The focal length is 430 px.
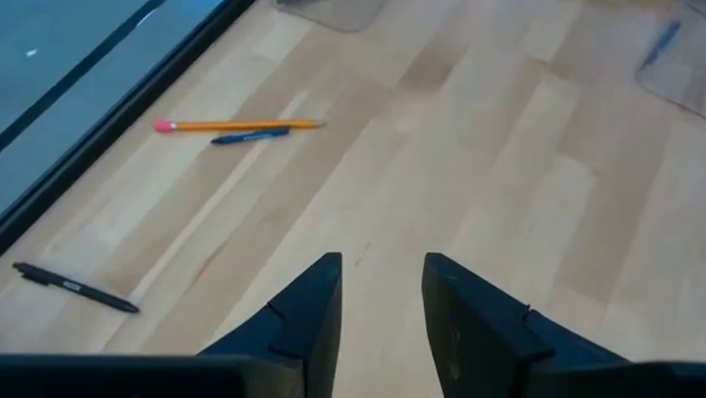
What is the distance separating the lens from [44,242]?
0.435 meters

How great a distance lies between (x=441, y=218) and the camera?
0.423 m

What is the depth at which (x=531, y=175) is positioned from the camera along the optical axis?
439 millimetres

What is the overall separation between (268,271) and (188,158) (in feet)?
0.544

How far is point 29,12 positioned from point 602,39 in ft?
8.099

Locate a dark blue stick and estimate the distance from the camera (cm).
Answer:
[249, 137], 47.9 cm

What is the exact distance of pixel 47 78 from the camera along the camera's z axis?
179.8cm

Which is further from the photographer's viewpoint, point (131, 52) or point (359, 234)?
point (131, 52)

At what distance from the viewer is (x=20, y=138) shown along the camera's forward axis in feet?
5.350

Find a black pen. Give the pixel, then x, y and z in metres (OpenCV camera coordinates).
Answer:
[74, 288], at (-0.268, 0.086, 0.405)

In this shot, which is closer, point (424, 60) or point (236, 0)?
point (424, 60)

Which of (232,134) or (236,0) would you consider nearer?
(232,134)

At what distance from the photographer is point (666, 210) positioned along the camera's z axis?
41.4cm

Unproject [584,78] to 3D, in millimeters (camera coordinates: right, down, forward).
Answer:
(266, -138, 494)

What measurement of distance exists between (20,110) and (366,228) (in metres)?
1.934

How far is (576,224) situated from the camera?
0.412 m

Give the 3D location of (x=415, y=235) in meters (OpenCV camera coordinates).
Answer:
(0.060, 0.035, 0.416)

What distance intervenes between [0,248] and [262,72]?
1.112 ft

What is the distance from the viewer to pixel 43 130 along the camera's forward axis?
1645 millimetres
